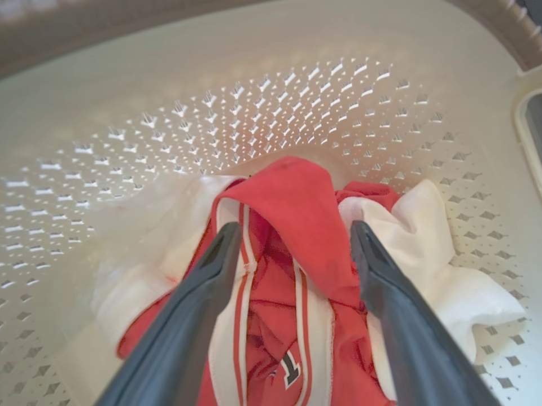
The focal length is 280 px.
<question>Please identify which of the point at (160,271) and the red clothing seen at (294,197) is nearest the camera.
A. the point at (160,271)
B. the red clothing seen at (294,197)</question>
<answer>B</answer>
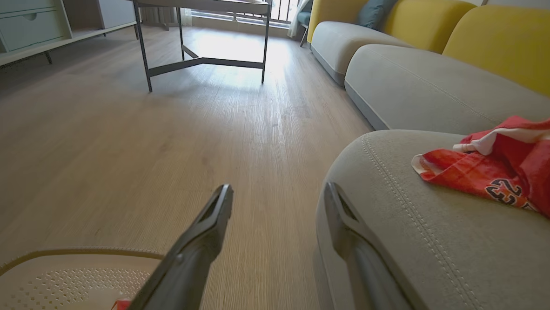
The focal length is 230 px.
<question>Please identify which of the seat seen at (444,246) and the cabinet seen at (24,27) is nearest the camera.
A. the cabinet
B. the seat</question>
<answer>B</answer>
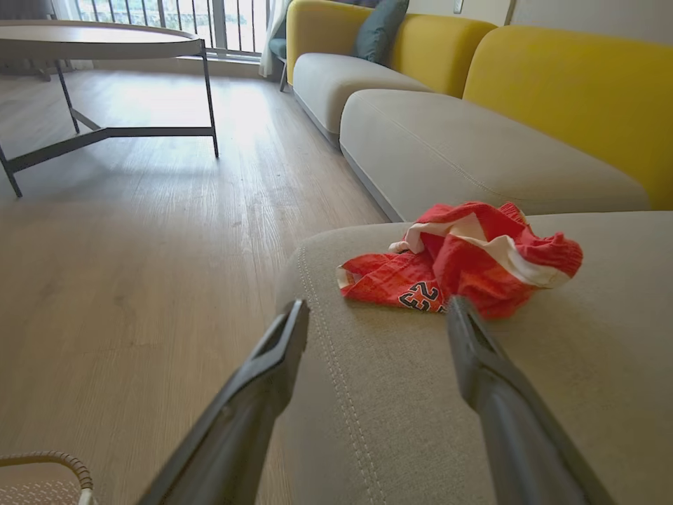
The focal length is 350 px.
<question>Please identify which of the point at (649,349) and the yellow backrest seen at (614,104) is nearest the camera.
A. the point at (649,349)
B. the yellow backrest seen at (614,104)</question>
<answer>A</answer>
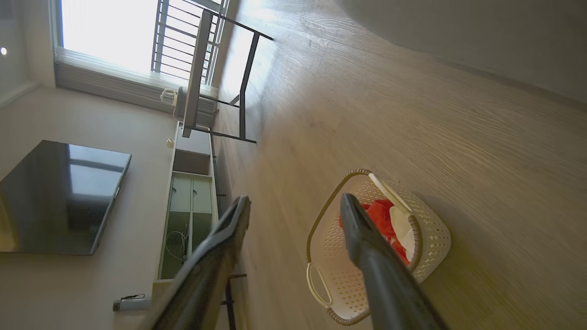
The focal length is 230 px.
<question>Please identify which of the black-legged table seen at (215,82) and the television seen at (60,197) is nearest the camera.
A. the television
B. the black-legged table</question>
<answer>A</answer>
